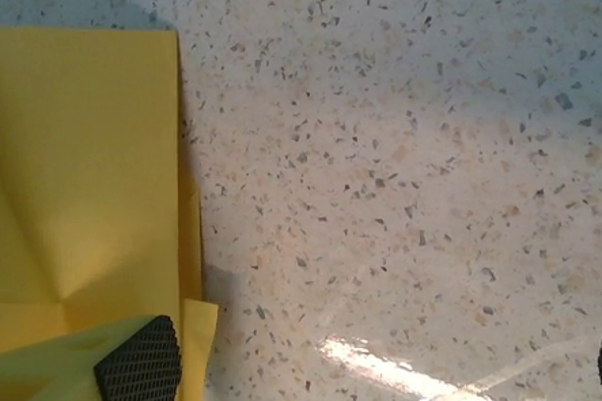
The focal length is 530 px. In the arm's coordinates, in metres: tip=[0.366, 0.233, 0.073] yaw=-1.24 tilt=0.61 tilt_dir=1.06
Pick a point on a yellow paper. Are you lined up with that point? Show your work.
Yellow paper: pixel (68, 167)
Going straight down, the gripper lands at: (484, 263)
Error right in the picture ≈ -0.142 m
Error up in the picture ≈ 0.028 m
Picture right, in the arm's axes = (cos(yaw), sin(yaw)) = (cos(-1.24), sin(-1.24)) = (0.325, -0.946)
Picture up, in the arm's axes = (-sin(yaw), cos(yaw)) = (0.946, 0.325)
Move = error right × picture right + error up × picture up = -0.142 × (0.325, -0.946) + 0.028 × (0.946, 0.325) = (-0.020, 0.143) m
Goal = tip + move = (0.366, 0.233) + (-0.020, 0.143) = (0.346, 0.376) m
Length of the move = √((-0.020)² + 0.143²) = 0.144 m
Lined up (within 0.02 m)? 0.144 ≥ 0.02, so no
